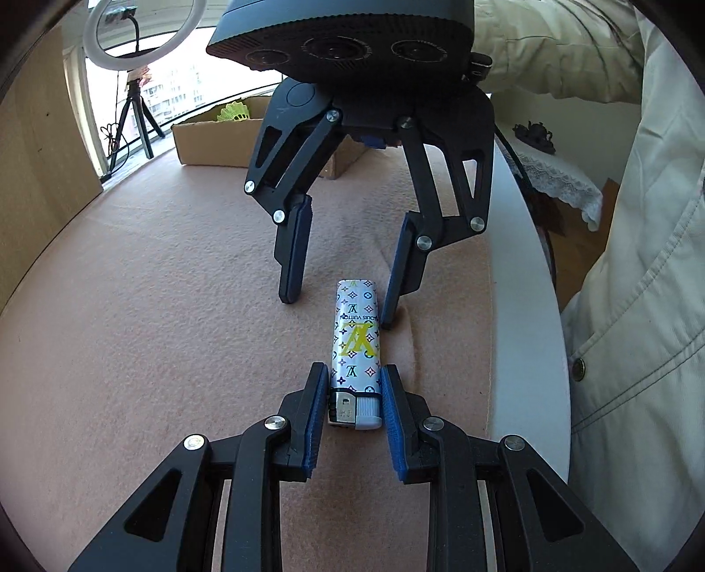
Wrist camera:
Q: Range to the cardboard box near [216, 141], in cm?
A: 26.2 centimetres
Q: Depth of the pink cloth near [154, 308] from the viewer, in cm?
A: 14.8 centimetres
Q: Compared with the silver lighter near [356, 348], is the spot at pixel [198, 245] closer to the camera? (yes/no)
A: No
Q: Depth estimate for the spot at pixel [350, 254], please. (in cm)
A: 18.3 centimetres
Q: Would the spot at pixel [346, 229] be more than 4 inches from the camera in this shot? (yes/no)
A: Yes
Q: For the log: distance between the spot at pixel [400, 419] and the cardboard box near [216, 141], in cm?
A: 34.9 centimetres
